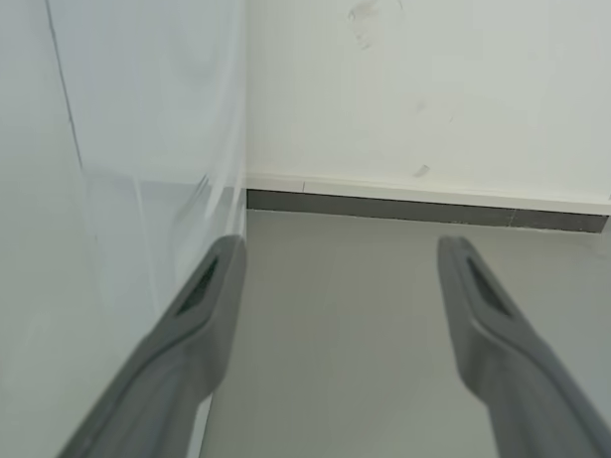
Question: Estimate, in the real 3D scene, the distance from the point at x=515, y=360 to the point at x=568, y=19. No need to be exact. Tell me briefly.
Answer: About 33 in, straight-line.

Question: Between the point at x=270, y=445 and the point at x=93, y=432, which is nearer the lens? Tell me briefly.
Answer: The point at x=93, y=432, it seems.

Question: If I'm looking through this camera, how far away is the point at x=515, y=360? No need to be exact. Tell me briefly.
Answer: Roughly 3 in.

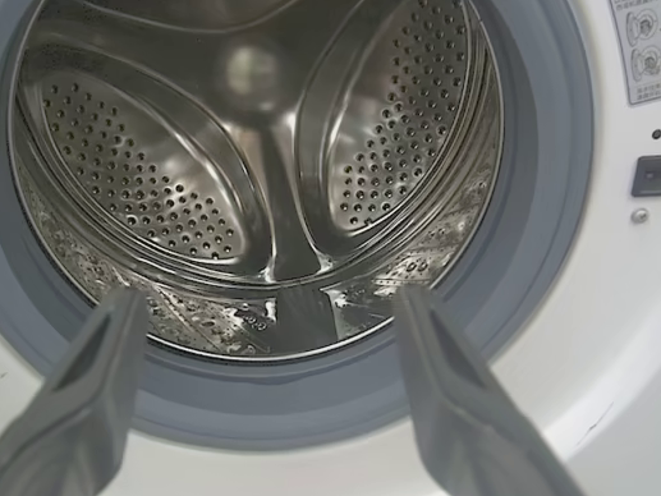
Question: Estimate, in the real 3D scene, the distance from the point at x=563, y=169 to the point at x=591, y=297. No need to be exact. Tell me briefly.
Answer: About 3 in, straight-line.

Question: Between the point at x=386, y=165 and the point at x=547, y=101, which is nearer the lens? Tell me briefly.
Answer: The point at x=547, y=101, it seems.

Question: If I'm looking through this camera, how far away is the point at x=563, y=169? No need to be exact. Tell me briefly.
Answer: Roughly 13 in.

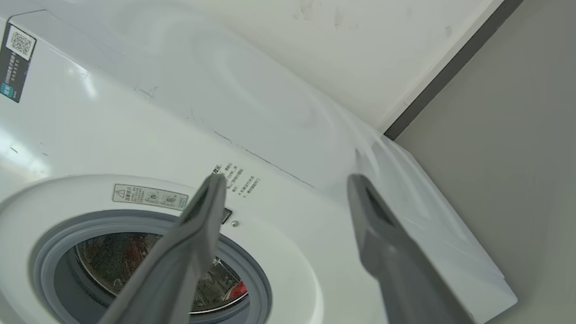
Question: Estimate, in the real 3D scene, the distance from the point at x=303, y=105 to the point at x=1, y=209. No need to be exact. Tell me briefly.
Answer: About 18 in, straight-line.

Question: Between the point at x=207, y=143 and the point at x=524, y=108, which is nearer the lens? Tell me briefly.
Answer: The point at x=207, y=143, it seems.

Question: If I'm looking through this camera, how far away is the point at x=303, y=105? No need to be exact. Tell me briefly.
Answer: Roughly 23 in.

